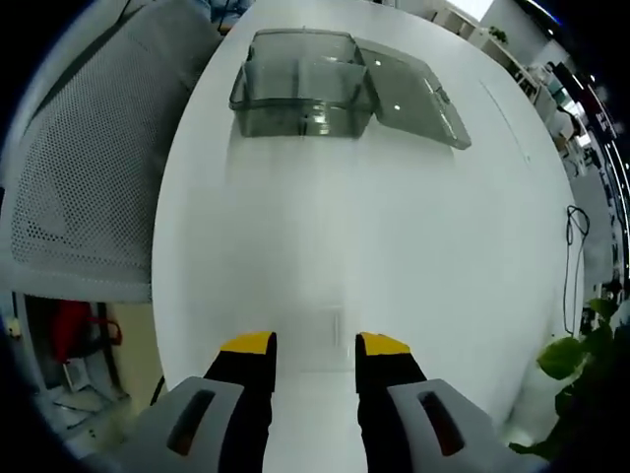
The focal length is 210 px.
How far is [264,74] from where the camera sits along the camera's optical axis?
18.2 centimetres

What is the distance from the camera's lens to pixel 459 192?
0.181m

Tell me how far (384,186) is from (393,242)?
0.163ft

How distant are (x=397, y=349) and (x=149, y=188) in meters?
0.232

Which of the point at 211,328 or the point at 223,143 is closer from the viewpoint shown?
the point at 211,328

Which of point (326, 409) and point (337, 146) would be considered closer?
point (326, 409)

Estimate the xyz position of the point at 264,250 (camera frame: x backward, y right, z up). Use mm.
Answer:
(-151, -38, -8)

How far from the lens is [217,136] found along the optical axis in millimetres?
165

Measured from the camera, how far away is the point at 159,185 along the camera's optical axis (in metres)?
0.158

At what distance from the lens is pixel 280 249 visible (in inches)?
5.99

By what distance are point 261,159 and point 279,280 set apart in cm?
10.2

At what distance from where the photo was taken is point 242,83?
0.137 metres

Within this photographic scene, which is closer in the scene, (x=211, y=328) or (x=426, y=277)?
(x=211, y=328)

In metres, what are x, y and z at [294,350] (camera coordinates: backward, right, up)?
(-0.139, -0.016, -0.082)

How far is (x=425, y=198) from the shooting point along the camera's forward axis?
0.173 m

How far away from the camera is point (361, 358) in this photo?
8.2 centimetres

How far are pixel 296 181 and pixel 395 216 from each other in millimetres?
87

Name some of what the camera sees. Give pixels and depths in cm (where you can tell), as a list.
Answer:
- box [300, 83]: 18.6 cm
- mesh chair [90, 168]
